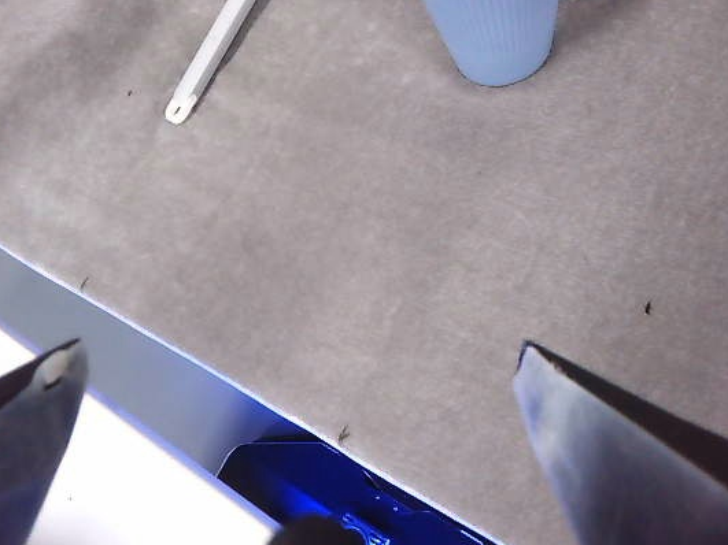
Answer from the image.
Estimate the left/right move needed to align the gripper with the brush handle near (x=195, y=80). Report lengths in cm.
About 8.0 cm to the left, I think.
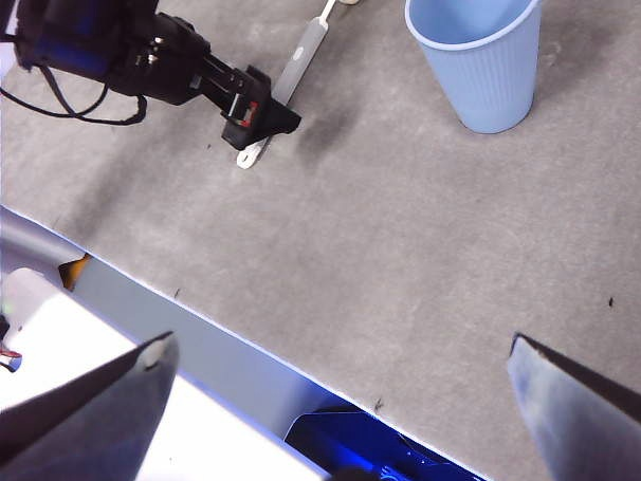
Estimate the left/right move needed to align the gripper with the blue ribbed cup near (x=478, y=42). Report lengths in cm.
About 7.4 cm to the right, I think.
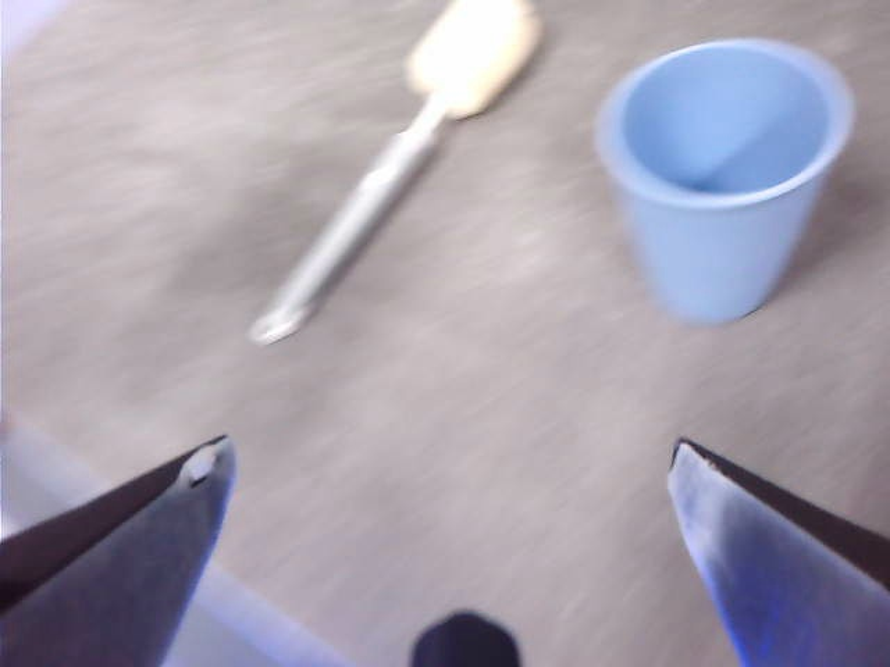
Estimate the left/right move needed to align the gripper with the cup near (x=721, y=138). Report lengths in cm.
About 11.4 cm to the right, I think.
